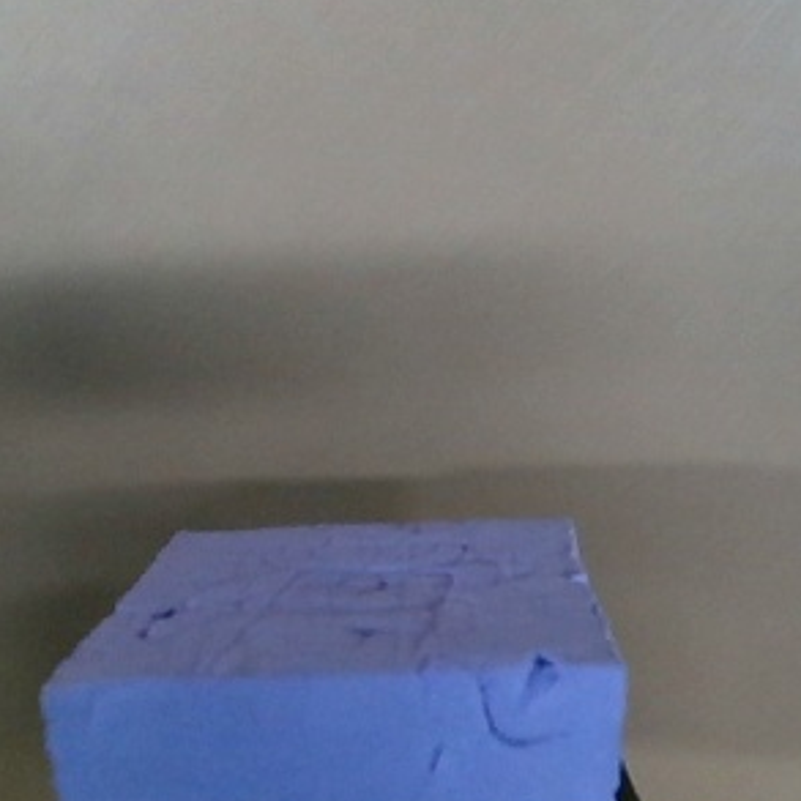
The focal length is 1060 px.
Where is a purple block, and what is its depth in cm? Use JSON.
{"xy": [337, 739], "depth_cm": 11.0}
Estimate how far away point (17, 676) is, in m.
0.250
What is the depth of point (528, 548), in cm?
14.9
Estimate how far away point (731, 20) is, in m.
0.201
